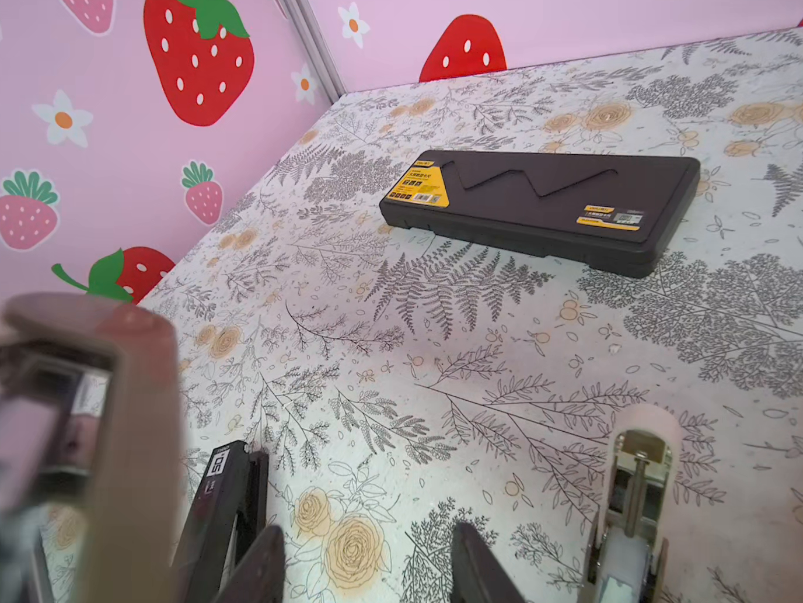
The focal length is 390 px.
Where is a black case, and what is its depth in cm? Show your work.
Position in the image: (520, 197)
Edges: (380, 209), (681, 217)
Apparent size = √((681 - 380)² + (217 - 209)²) = 301 px
Actual size ≈ 24.6 cm
Distance from the camera = focal length × actual size / apparent size = 390 × 24.6 / 301 = 31.9 cm
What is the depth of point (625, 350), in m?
0.236
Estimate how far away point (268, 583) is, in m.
0.080
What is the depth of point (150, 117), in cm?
58.8
